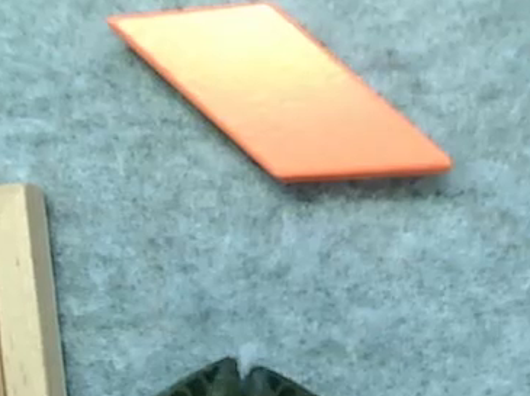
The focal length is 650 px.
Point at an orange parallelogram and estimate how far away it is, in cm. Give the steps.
Location: (278, 87)
Endpoints: (235, 143), (321, 45)
Apparent size = √((321 − 235)² + (143 − 45)²) = 130 px
Real size ≈ 2.6 cm
Distance from the camera = focal length × real size ÷ apparent size = 650 × 2.6 ÷ 130 = 13.0 cm
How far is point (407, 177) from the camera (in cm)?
13.7
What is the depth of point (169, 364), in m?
0.14
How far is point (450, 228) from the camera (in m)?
0.14
